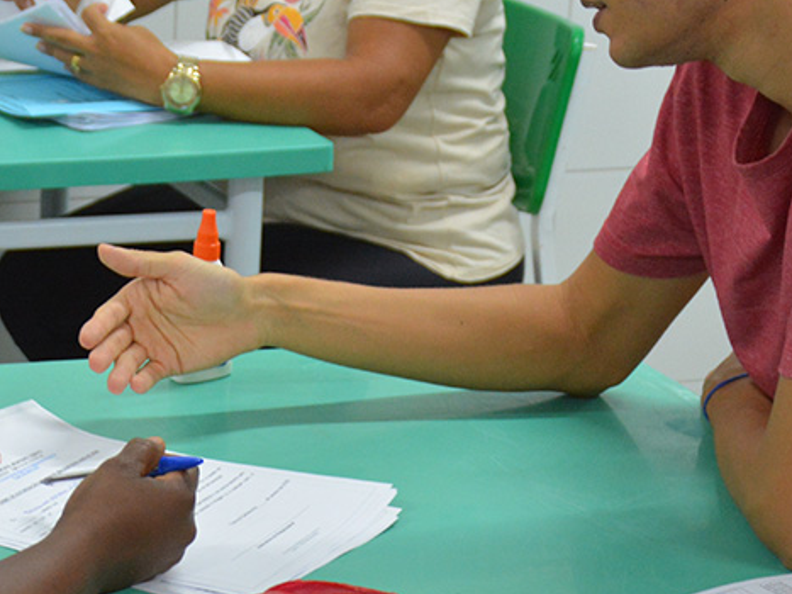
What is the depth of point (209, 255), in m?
1.572
